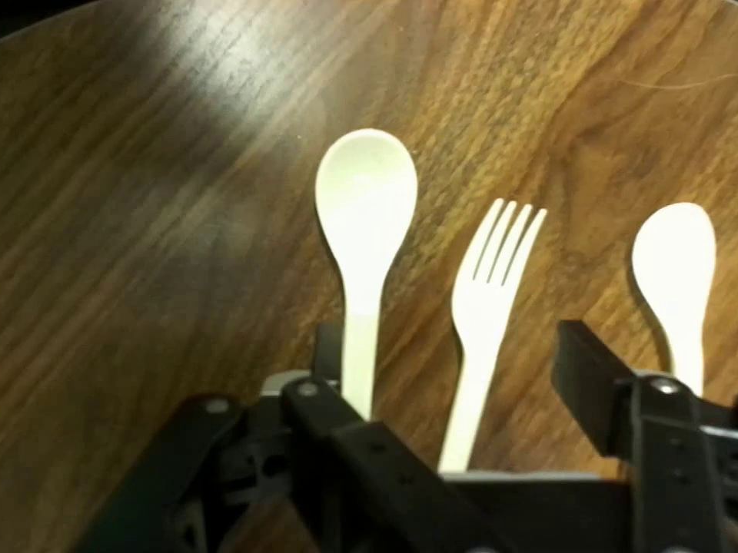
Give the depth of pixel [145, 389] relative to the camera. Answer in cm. roughly 19.5 cm
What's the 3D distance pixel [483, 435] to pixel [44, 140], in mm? roughly 193 mm
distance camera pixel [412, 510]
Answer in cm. roughly 7.8 cm
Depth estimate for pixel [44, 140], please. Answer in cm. roughly 18.4 cm
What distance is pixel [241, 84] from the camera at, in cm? roughly 20.0 cm
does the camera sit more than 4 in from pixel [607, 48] yes
